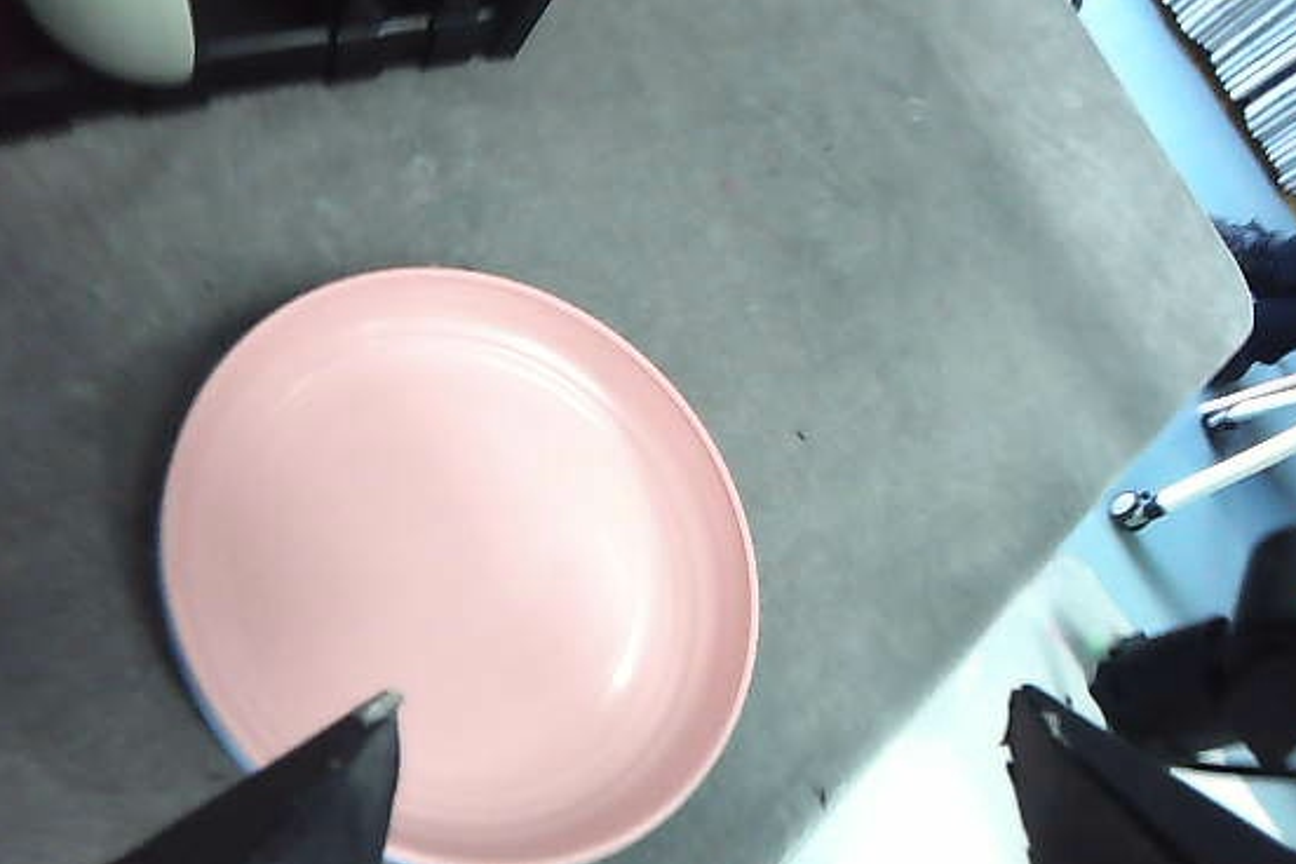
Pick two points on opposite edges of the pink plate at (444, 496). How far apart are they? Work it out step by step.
True size ≈ 20.1 cm
Opposite edges: (200, 396), (724, 740)
Size in pixels = √((724 − 200)² + (740 − 396)²) = 627 px
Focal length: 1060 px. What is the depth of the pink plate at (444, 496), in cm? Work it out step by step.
Depth = focal length × true size / size in pixels = 1060 × 20.1 / 627 = 34.0 cm
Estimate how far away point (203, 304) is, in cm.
35.4
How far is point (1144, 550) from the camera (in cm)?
209.6
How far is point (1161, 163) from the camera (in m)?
0.831
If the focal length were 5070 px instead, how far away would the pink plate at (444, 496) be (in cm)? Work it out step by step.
Depth = focal length × true size / size in pixels = 5070 × 20.1 / 627 = 162.5 cm
